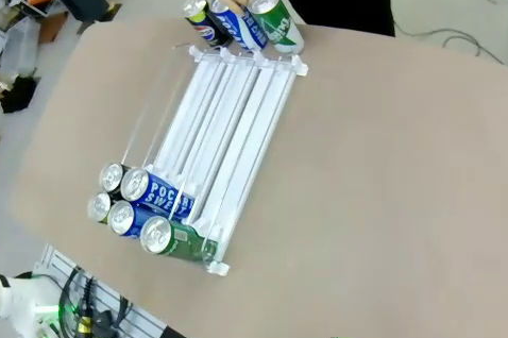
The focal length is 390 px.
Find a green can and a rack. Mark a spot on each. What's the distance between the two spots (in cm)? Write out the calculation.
Green can: pixel (163, 238), depth ≈ 51.2 cm
Rack: pixel (208, 151), depth ≈ 67.1 cm
Offset in the image plane ≈ 15.8 cm
Depth offset = 67.1 − 51.2 = 15.9 cm
Total distance = √(offset in the image plane² + depth offset²) = √(15.8² + 15.9²) = 22.4 cm
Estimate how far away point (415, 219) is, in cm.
49.9
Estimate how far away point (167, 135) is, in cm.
72.6
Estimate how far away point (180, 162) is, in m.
0.696
